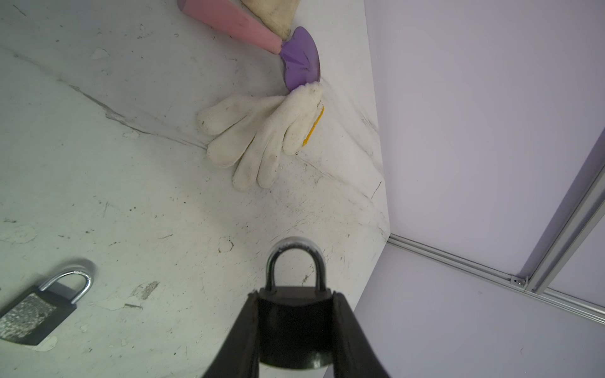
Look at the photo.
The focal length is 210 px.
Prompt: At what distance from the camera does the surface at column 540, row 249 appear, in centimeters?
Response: 52.3 centimeters

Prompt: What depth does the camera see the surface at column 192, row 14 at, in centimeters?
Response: 18.2 centimeters

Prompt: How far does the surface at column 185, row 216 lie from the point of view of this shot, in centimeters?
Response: 22.4 centimeters

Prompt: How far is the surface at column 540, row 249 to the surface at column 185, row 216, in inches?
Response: 30.9 inches

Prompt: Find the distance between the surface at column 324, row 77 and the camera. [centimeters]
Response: 34.9 centimeters

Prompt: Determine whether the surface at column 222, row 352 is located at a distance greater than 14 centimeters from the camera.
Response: no

